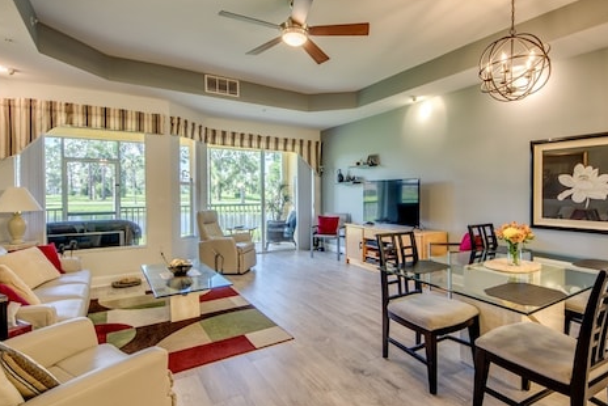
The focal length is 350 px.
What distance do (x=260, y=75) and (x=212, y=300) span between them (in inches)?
121

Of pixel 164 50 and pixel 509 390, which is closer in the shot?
pixel 509 390

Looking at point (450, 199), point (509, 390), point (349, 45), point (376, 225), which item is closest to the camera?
point (509, 390)

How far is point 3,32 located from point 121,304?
2749 mm

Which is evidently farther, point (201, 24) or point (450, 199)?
point (450, 199)

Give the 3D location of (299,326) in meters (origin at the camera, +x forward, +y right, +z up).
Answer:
(3.25, -0.03, -1.17)

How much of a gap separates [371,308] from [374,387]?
1.48m

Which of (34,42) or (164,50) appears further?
(164,50)

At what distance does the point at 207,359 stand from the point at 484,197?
3.62 metres

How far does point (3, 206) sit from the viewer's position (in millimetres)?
3773

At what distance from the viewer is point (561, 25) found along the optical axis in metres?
3.00

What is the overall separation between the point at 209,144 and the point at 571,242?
5332 mm

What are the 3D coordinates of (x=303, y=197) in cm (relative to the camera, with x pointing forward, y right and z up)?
(736, 1, 12)

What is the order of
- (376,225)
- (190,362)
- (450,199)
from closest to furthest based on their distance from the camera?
(190,362)
(450,199)
(376,225)

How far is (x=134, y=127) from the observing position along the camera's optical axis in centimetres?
489

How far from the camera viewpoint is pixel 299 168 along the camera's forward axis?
736 centimetres

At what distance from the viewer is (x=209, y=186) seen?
21.5ft

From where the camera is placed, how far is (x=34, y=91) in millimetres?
4377

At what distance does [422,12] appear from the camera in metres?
3.13

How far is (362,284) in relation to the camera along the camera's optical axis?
15.2 feet

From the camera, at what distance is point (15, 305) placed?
2.32 meters

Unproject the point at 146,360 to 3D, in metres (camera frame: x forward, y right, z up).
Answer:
(1.42, -0.63, -0.64)

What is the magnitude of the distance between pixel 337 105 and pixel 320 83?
0.56 meters
